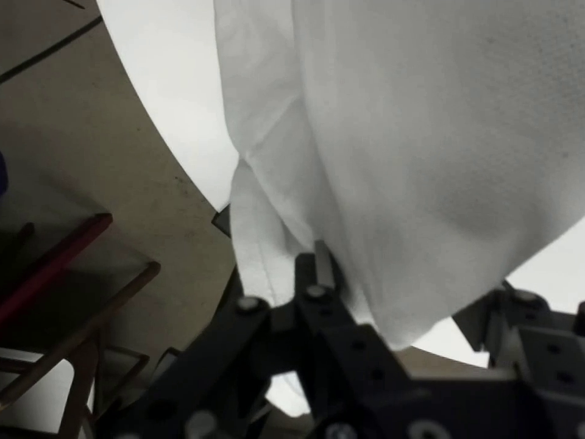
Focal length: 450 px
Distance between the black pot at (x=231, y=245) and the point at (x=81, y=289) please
I can't answer that: there isn't a black pot in the photo.
